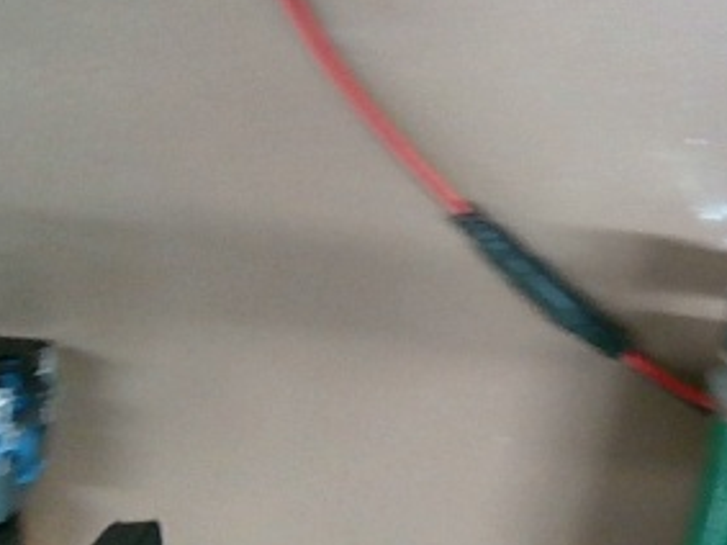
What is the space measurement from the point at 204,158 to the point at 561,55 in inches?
3.78

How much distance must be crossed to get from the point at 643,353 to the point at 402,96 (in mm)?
99

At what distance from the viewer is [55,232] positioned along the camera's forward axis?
0.278 m

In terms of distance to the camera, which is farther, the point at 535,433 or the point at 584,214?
the point at 535,433

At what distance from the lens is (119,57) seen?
0.258 meters

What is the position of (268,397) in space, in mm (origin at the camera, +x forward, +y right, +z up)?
(291, -25, -34)

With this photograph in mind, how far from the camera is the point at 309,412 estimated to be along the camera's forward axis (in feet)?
0.958

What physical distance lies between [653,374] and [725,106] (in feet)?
0.253

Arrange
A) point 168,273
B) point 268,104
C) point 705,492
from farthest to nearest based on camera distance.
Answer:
point 168,273 → point 268,104 → point 705,492

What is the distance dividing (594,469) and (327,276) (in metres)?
0.097

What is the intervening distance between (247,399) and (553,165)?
0.108 meters

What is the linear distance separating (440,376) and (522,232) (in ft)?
0.158

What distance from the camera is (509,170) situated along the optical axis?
0.260 metres

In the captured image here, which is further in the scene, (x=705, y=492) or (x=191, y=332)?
(x=191, y=332)

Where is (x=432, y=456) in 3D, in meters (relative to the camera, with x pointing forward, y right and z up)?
(0.294, 0.021, -0.052)

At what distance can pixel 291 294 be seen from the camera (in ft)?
0.914

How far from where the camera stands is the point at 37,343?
28.9 cm

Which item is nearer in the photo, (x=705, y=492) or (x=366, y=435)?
(x=705, y=492)

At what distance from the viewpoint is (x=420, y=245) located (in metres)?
0.270

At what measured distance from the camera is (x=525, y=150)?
0.257 metres

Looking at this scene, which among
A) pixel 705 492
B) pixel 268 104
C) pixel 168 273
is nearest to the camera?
pixel 705 492

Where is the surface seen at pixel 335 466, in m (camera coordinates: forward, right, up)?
(0.298, -0.007, -0.055)

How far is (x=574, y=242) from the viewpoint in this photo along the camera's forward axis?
265 mm
